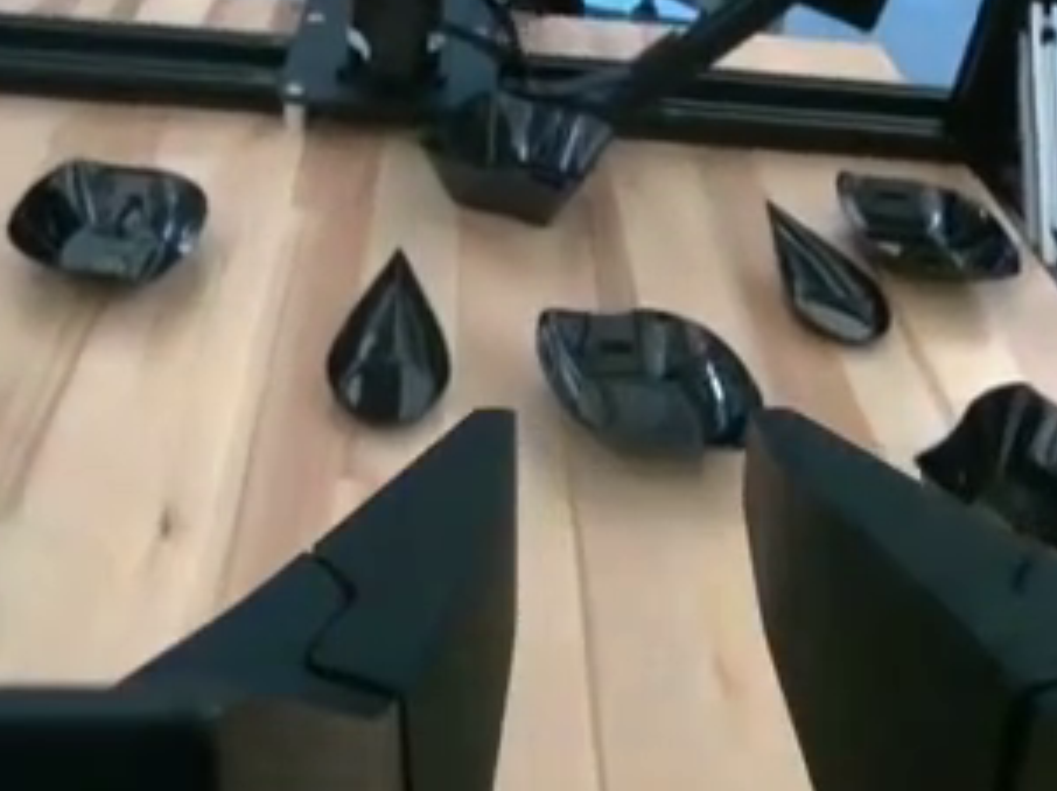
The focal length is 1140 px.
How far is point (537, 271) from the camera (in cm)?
55.9
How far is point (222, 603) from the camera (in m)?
0.375
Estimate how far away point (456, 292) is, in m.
0.537
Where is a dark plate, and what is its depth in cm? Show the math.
Location: (103, 225)
Endpoints: (16, 212), (201, 233)
Apparent size = √((201 − 16)² + (233 − 212)²) = 186 px
True size ≈ 8.0 cm
Distance = focal length × true size / apparent size = 1140 × 8.0 / 186 = 49.0 cm
